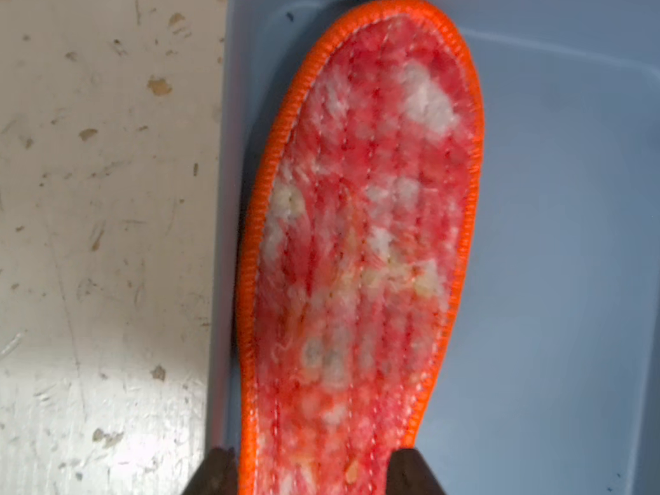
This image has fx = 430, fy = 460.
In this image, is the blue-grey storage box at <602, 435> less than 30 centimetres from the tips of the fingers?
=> yes
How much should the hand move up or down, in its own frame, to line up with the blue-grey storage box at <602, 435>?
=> 5.7 centimetres down
